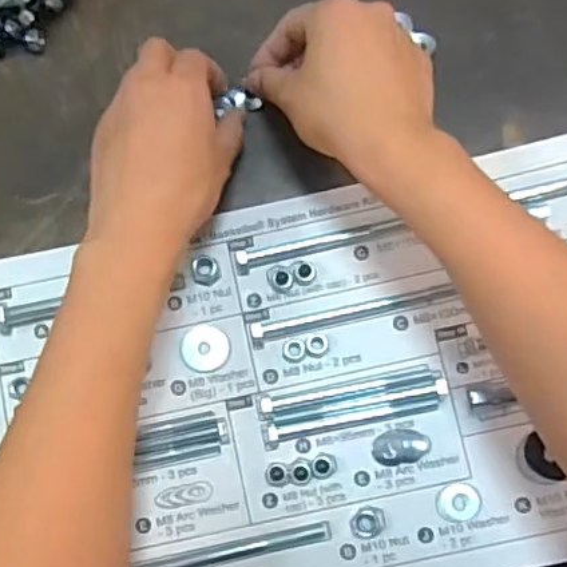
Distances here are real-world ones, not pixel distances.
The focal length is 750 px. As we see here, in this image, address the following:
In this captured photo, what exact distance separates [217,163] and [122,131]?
2.08 inches

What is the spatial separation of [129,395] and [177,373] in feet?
0.266

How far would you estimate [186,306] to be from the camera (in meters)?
0.451

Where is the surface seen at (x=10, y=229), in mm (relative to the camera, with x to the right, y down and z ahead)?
(-173, -33, 471)

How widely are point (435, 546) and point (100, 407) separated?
0.675ft

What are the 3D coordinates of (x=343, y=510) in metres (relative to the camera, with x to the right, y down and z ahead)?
(0.034, 0.132, 0.421)

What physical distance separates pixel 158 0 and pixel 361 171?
0.210 m

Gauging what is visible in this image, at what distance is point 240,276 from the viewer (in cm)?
45.3

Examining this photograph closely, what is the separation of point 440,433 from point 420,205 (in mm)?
142

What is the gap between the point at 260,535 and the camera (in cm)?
42.0

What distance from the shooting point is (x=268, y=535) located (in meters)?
0.420

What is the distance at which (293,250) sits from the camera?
454 mm

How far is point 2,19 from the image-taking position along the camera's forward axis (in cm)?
48.5

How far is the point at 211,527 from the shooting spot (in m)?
0.422

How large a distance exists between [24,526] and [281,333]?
0.604ft

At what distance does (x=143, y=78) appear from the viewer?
405 millimetres

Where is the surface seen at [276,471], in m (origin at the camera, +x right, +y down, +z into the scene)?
(-0.004, 0.108, 0.417)

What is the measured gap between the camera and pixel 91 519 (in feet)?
1.103
